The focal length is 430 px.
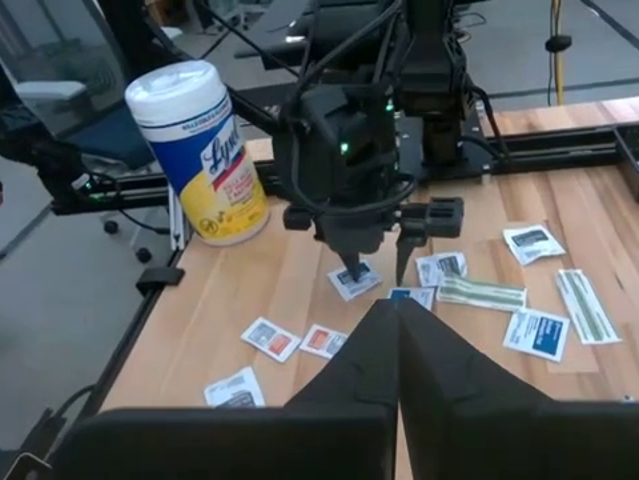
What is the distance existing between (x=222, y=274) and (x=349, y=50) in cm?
32.1

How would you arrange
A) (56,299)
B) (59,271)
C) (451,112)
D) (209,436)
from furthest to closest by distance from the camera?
(59,271)
(56,299)
(451,112)
(209,436)

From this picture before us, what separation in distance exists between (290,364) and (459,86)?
37.1 centimetres

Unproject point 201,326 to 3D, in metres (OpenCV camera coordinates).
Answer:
(-0.130, 0.096, 0.492)

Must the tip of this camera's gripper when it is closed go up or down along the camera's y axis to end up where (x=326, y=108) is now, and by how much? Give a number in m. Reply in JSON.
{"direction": "up", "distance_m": 0.113}

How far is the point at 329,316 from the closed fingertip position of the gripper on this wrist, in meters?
0.36

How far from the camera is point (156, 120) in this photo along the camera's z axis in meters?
0.48

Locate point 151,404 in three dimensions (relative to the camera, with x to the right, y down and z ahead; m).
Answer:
(-0.162, 0.159, 0.429)

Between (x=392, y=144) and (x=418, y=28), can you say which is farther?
(x=418, y=28)

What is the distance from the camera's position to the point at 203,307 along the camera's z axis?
0.51m

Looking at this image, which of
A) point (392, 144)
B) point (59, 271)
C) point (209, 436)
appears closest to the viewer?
point (209, 436)

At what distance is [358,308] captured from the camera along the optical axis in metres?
0.46

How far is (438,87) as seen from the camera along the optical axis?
49.3cm

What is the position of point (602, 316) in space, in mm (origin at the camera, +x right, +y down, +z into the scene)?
(267, 72, 383)

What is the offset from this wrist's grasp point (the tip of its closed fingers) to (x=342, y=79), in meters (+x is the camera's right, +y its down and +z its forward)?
(0.000, -0.146, 0.232)

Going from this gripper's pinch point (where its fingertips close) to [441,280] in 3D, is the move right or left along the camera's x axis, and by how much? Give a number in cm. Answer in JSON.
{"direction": "right", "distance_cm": 11.3}

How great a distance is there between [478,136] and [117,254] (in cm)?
195.1

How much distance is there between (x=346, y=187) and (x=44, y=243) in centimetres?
248.1

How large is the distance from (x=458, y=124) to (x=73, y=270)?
2084 millimetres

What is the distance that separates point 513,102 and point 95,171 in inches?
91.10

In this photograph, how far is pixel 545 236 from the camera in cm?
47.1

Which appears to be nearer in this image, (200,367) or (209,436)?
(209,436)

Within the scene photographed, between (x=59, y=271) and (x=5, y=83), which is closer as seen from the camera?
(x=5, y=83)

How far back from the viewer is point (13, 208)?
2.73 metres

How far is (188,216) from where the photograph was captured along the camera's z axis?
57.6 centimetres

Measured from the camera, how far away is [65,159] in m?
0.71

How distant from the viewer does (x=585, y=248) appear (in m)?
0.45
